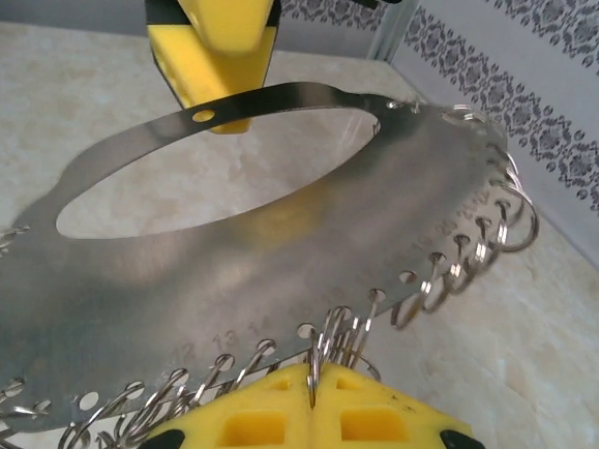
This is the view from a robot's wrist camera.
What is the depth value of the point at (x=206, y=378)?
[A] 0.042 m
[B] 0.386 m
[C] 0.185 m
[D] 0.088 m
[D]
Determine whether the point at (x=517, y=413) or the point at (x=63, y=360) is closer to the camera.
[A] the point at (x=517, y=413)
[B] the point at (x=63, y=360)
[B]
How far is the point at (x=239, y=210) from me, looking through this camera?
[A] 0.404 m
[B] 0.601 m
[A]
How much farther from the camera is the point at (x=45, y=73) than the point at (x=82, y=214)?
[A] 0.070 m
[B] 0.122 m
[B]
Estimate depth: the point at (x=275, y=246).
[A] 0.054 m
[B] 0.106 m
[C] 0.208 m
[D] 0.409 m
[B]
